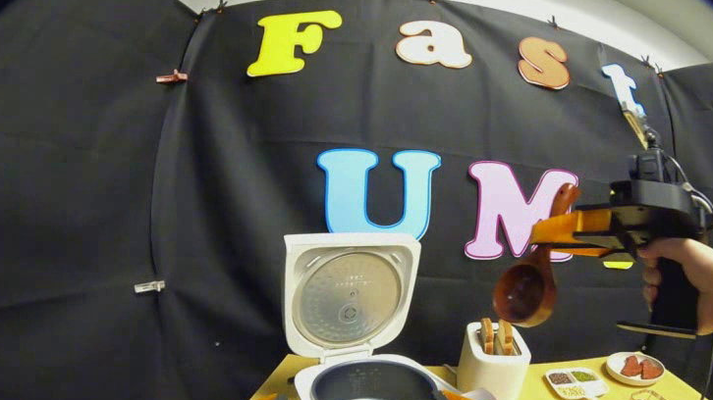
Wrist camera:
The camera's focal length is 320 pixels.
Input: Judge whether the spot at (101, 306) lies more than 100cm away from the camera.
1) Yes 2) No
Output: 2
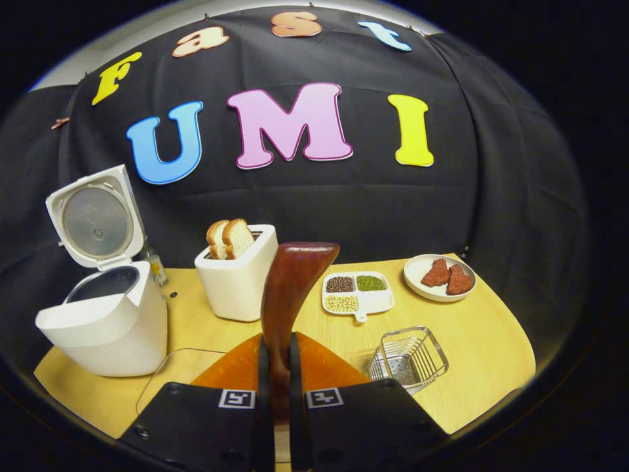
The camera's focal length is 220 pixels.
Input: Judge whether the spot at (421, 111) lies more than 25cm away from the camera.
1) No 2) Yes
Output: 2
